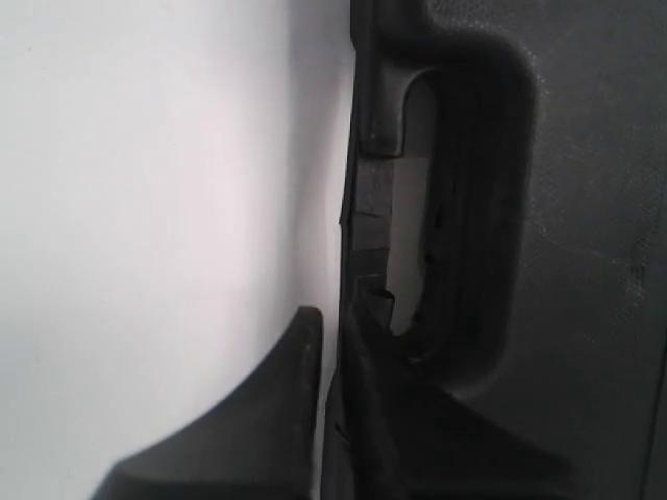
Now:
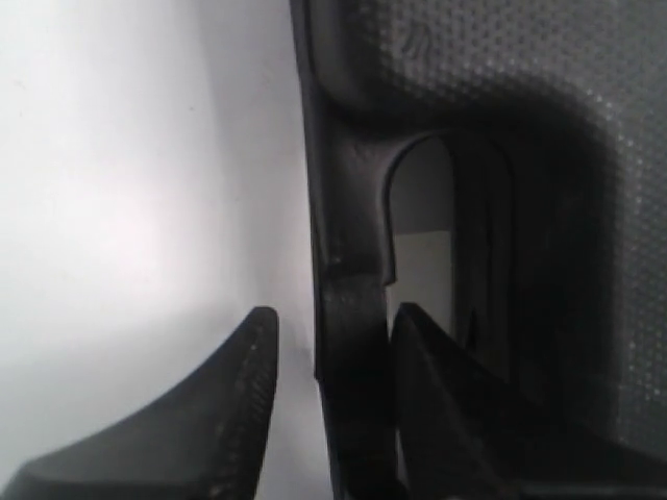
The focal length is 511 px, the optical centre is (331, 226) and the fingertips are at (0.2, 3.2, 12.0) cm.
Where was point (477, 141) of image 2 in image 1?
[460, 83]
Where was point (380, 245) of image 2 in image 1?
[398, 133]
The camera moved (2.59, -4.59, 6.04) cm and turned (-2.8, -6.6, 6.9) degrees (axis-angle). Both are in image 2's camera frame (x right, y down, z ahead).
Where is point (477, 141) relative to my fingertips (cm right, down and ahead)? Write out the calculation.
In image 1: (460, 83)
Lens distortion: small
Without the rotation = (460, 83) rotated by (2.8, 6.6, -6.9) degrees = (506, 31)
Shift in y = 31 - 141 = -110 px
Pixels from centre = 31 - 226 = -195 px
Depth = (focal length · move down - pixels from centre · move ahead) / shift = (511 · (-4.59) - (-195) · 6.04) / (-110) = (-2345.49 - (-1177.8)) / (-110) = -1167.69 / (-110) = 10.6 cm
Right of the camera = (x - centre x) · depth / focal length = (477 - 331) · 10.6 / 511 = 3.0 cm
Down from the camera = (y - centre y) · depth / focal length = (141 - 226) · 10.6 / 511 = -1.8 cm
From the fingertips = (right, down, depth) - fingertips = (3.0, -1.8, 10.6) - (0.2, 3.2, 12.0) = (2.8, -5.0, -1.4) cm
Between the fingers? no
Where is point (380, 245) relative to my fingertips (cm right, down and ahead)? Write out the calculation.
In image 1: (398, 133)
Lens distortion: small
Without the rotation = (398, 133) rotated by (2.8, 6.6, -6.9) degrees = (446, 93)
Shift in y = 93 - 245 = -152 px
Pixels from centre = 93 - 226 = -133 px
Depth = (focal length · move down - pixels from centre · move ahead) / shift = (511 · (-4.59) - (-133) · 6.04) / (-152) = (-2345.49 - (-803.32)) / (-152) = -1542.17 / (-152) = 10.1 cm
Right of the camera = (x - centre x) · depth / focal length = (380 - 331) · 10.1 / 511 = 1.0 cm
Down from the camera = (y - centre y) · depth / focal length = (245 - 226) · 10.1 / 511 = 0.4 cm
From the fingertips = (right, down, depth) - fingertips = (1.0, 0.4, 10.1) - (0.2, 3.2, 12.0) = (0.8, -2.8, -1.9) cm
Between the fingers? no
